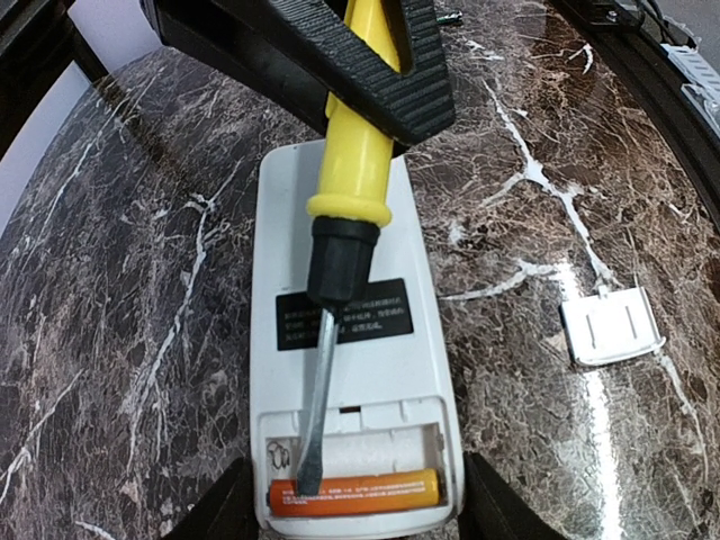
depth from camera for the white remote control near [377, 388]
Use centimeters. 9.4 cm or so.
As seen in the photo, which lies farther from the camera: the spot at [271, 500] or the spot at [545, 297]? That would be the spot at [545, 297].
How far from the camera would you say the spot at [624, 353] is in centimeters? Looks like 14.6 cm.
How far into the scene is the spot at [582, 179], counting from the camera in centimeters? 19.8 cm or so.
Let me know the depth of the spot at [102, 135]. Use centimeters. Roughly 38.6 cm from the viewpoint.
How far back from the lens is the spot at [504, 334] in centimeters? Roughly 17.0 cm from the viewpoint.
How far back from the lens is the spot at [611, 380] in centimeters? 14.4 cm from the camera.
